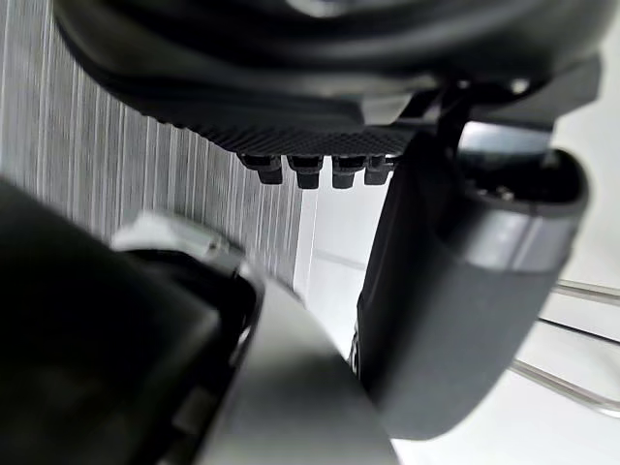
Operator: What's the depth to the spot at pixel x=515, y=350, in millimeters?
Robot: 57
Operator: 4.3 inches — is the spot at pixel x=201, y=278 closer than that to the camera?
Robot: yes
